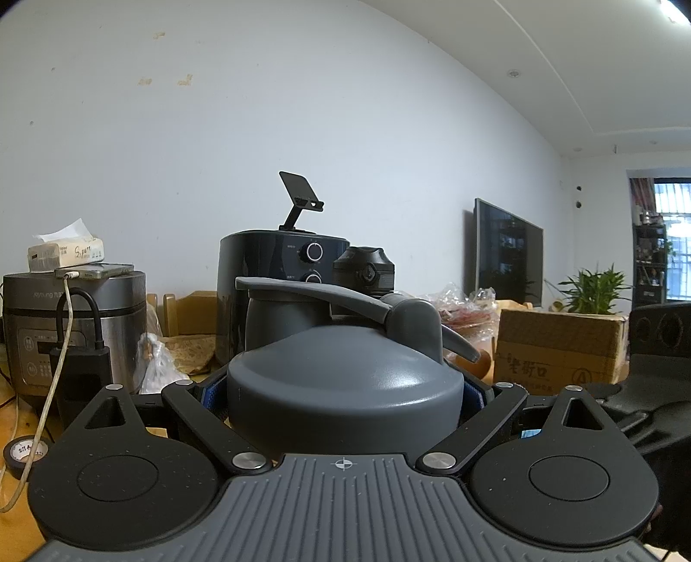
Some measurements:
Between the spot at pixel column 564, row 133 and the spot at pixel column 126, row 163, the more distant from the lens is the spot at pixel column 564, row 133.
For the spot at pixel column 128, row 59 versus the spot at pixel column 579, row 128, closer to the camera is the spot at pixel column 128, row 59.
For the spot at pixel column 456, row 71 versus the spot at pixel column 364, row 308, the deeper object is the spot at pixel column 456, row 71.
